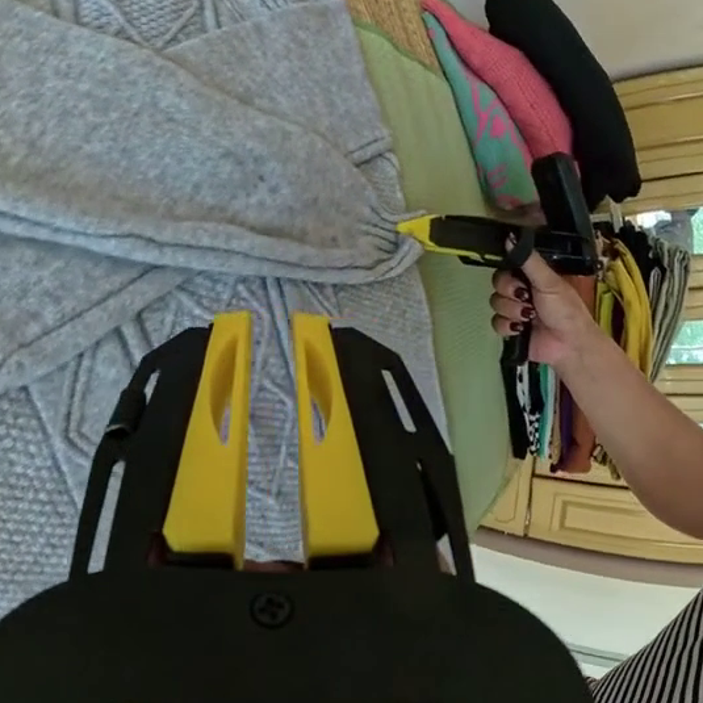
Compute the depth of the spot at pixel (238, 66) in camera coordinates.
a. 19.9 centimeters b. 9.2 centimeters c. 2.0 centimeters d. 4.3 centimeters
a
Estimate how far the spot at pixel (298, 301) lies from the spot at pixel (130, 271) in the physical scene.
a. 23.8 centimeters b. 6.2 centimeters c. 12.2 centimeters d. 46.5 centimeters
c
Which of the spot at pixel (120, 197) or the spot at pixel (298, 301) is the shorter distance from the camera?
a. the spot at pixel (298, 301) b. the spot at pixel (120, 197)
b
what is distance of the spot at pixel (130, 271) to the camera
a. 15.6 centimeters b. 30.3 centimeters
a
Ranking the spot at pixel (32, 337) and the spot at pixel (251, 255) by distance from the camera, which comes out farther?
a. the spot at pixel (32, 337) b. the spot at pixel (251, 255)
b
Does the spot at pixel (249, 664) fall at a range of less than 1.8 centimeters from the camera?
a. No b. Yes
a
